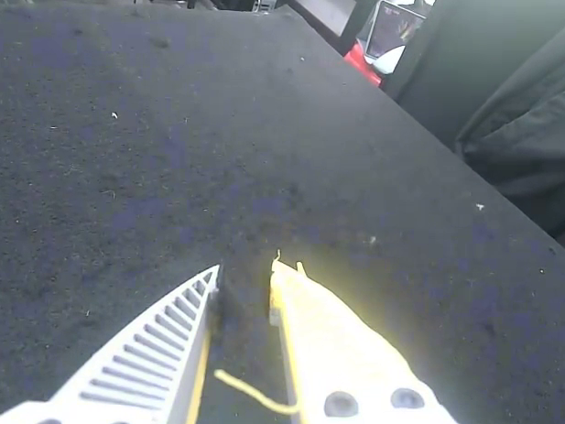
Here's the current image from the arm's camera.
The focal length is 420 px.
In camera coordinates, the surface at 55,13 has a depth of 0.360 meters.
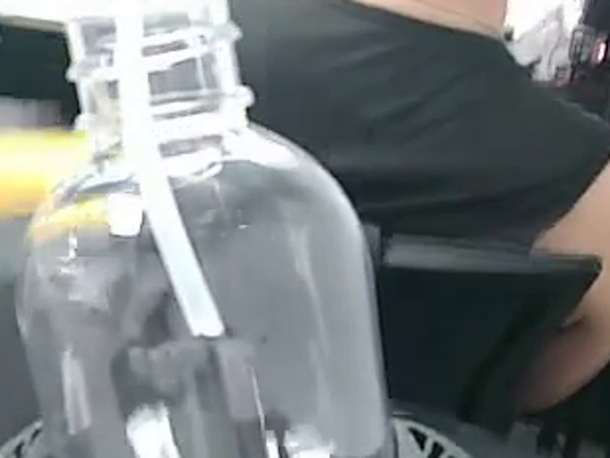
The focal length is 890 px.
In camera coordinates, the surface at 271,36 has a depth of 0.662 meters.
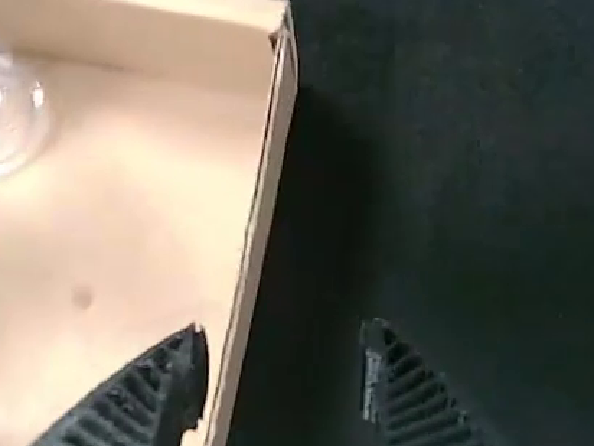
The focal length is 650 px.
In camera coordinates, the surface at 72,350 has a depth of 0.193 meters.
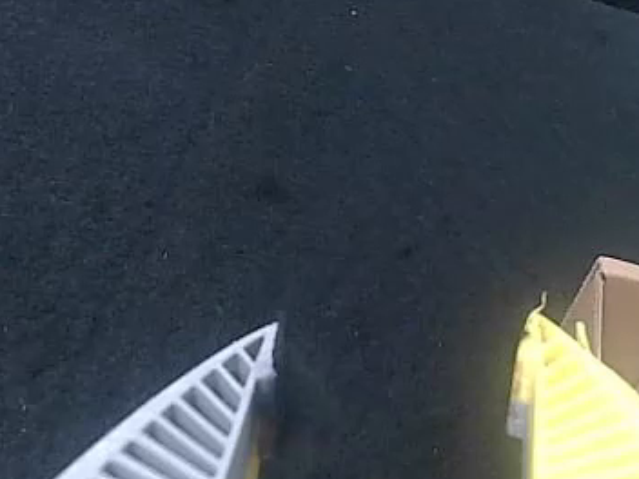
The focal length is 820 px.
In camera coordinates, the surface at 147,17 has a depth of 0.383 meters.
